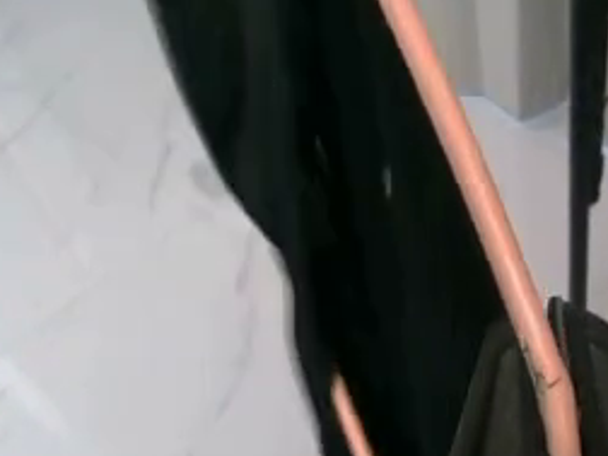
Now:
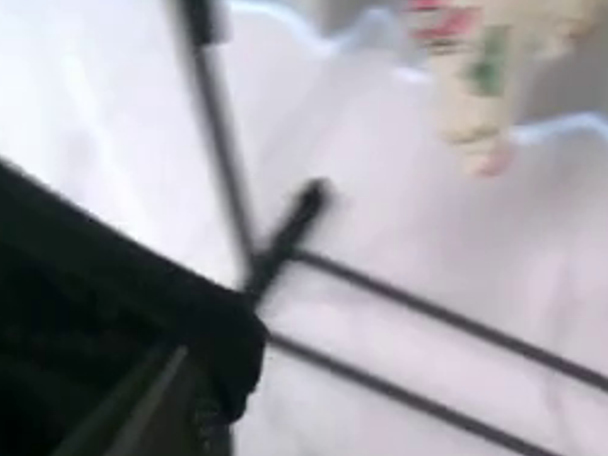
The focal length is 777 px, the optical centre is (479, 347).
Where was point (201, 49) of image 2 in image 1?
[586, 207]
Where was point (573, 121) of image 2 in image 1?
out of view
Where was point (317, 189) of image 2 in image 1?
out of view
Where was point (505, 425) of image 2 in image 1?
out of view
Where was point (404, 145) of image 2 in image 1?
out of view
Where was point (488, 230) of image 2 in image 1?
out of view
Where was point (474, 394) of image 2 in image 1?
out of view
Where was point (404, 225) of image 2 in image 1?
out of view
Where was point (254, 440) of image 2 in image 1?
out of view
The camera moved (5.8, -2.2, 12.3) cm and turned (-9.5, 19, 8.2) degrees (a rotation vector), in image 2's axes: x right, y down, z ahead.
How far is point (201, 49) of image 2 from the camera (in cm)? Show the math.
Same point in image 1: (586, 207)
Lens distortion: small
Without the rotation = (586, 207) rotated by (9.5, -19, -8.2) degrees = (292, 69)
Disparity in x = 292 - 201 = 91 px
Pixels from centre = 292 - 479 = -187 px
Depth = (focal length * move right - pixels from centre * move ahead) / disparity = (777 * 5.8 - (-187) * 12.3) / 91 = (4506.6 - (-2300.1)) / 91 = 6806.7 / 91 = 74.8 cm
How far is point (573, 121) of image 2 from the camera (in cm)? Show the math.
Same point in image 1: out of view, so can't triangulate
Depth ≈ 122.5 cm
